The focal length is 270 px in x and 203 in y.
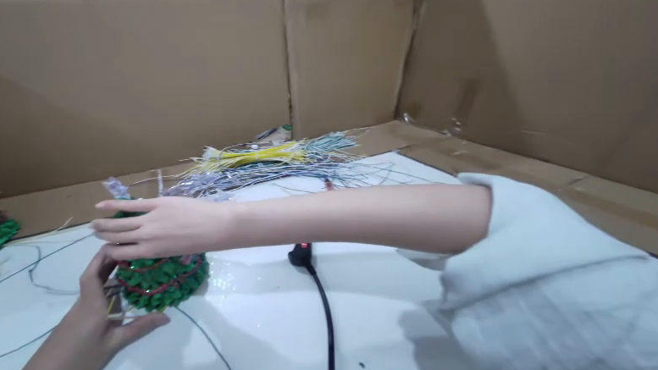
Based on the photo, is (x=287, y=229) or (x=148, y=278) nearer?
(x=287, y=229)

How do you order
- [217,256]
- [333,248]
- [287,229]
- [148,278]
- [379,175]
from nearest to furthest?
[287,229], [148,278], [217,256], [333,248], [379,175]

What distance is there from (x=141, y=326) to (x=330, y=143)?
55.0cm

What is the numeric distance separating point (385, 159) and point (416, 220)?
424mm

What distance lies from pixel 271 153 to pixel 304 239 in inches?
15.67

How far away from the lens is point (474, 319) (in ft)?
0.669

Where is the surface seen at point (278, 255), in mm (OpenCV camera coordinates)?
(-69, 118, 365)

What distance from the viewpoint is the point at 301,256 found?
35.2 cm

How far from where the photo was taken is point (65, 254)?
1.082 feet

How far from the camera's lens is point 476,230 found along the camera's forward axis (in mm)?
222

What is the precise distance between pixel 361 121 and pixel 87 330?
76.1 cm

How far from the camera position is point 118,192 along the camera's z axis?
211 mm

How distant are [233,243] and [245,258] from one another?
0.162 meters

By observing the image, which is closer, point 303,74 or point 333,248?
point 333,248

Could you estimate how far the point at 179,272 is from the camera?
0.941ft

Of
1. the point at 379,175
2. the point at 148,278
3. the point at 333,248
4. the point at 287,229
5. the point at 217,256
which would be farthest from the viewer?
the point at 379,175

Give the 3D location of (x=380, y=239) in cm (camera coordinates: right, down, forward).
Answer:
(3.4, 5.0, 22.1)

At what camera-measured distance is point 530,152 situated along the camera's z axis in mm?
639

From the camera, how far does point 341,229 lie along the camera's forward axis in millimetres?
216

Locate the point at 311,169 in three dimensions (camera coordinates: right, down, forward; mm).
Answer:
(-38, -42, 553)

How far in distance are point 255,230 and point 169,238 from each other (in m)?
0.071

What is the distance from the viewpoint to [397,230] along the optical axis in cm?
21.9
